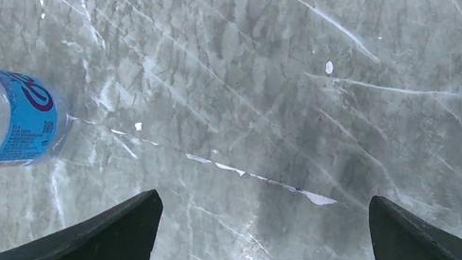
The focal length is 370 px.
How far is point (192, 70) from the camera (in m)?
0.27
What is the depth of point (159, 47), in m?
0.27
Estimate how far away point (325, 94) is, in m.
0.25
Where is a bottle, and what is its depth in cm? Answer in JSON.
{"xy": [23, 116], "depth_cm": 22.6}
